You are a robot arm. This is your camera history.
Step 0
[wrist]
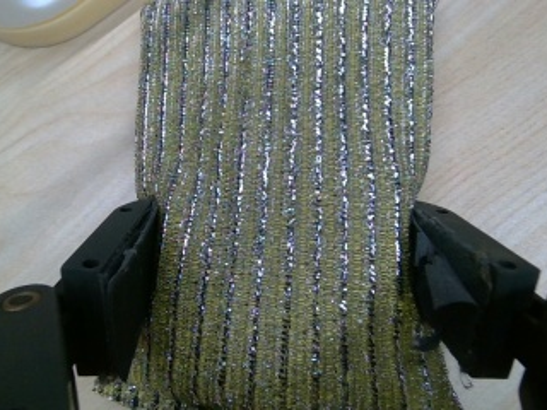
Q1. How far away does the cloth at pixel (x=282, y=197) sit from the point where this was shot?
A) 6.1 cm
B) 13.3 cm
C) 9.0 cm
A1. C)

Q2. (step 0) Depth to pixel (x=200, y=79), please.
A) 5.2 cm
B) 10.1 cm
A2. B)

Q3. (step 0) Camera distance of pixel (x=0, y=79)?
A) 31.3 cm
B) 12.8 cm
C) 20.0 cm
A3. B)

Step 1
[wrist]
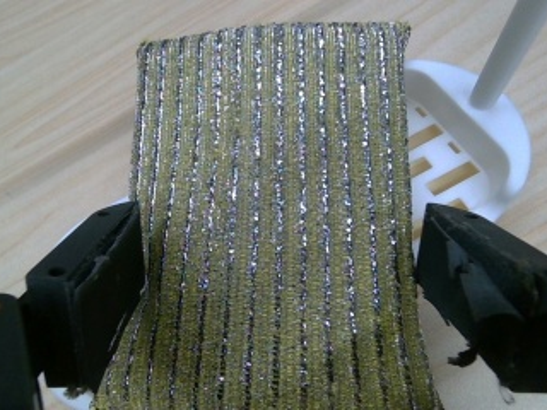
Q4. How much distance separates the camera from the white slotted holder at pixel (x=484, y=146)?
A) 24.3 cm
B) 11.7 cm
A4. B)

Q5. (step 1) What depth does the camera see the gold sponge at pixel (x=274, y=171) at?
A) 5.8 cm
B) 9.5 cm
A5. B)

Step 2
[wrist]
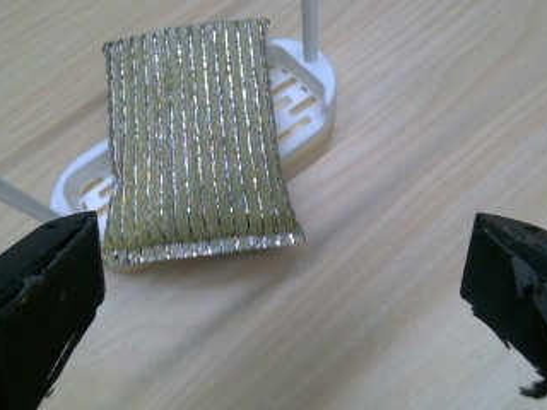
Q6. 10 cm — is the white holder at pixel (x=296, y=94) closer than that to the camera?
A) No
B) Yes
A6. A)

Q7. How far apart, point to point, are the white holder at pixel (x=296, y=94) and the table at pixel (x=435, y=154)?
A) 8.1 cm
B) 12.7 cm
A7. A)

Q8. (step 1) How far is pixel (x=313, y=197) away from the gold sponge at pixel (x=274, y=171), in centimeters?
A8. 1.2 cm

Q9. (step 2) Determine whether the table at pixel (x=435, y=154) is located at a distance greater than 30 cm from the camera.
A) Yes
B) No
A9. B)

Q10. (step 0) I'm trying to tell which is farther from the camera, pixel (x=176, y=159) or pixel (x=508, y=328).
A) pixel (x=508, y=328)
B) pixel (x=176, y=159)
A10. B)

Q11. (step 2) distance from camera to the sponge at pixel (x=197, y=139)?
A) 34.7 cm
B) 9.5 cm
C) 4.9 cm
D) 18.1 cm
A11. D)

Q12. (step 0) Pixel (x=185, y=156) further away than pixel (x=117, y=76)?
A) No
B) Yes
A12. A)

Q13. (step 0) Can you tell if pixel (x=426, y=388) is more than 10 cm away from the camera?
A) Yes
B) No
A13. B)

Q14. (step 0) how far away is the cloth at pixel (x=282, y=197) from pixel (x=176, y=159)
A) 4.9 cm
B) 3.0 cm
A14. B)

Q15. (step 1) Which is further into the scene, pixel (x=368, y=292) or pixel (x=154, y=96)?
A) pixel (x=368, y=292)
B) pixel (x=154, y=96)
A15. B)

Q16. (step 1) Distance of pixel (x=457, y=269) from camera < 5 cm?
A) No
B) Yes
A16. A)

